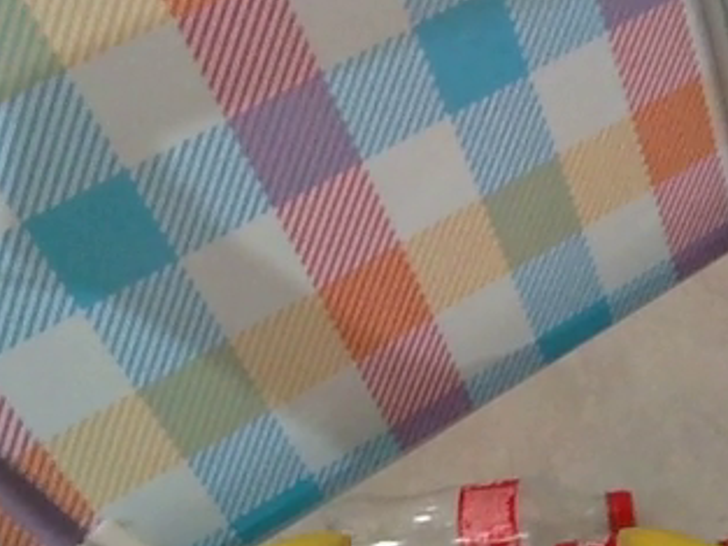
Say which is nearer to the lens: the spot at <350, 117> or the spot at <715, 105>.
Answer: spot at <350, 117>
How far does the camera sit from the spot at <431, 66>, in centimetres? Round it.
Answer: 78
The spot at <501, 328> — depth, in centimetres? Round it.
Answer: 92
What is the distance between the camera and the spot at <189, 407>, in centimetres? Round it.
Answer: 83
Taking depth into account, what's the distance between the spot at <350, 117> and the spot at <359, 507>, in centimetres? Round it.
Answer: 32
Which one is closer to the lens, the spot at <331, 403> or the spot at <359, 507>, in this image?
Answer: spot at <359, 507>
Tell me the distance between the spot at <331, 403> and the spot at <431, 66>. Measure in centimetres. Round it.
Answer: 33
